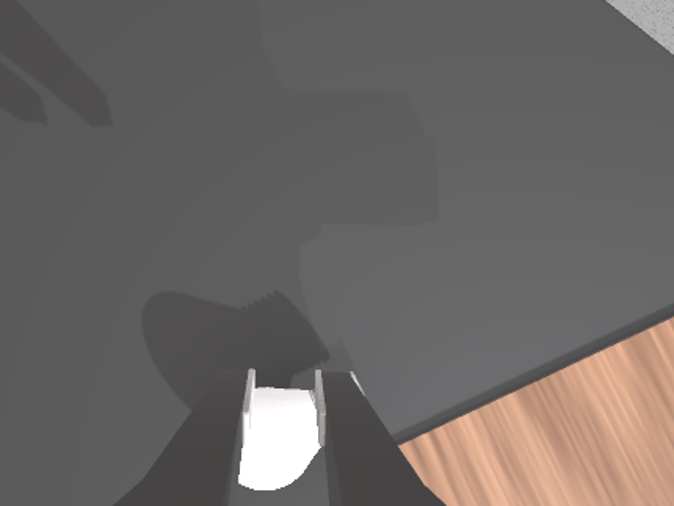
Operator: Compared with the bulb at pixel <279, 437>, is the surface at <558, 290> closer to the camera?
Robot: no
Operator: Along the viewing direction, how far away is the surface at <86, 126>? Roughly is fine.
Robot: 8 in
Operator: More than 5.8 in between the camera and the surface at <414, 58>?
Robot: yes
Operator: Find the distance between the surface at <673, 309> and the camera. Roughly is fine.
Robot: 8 in
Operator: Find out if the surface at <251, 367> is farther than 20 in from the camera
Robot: no
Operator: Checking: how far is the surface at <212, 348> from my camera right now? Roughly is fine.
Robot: 8 in
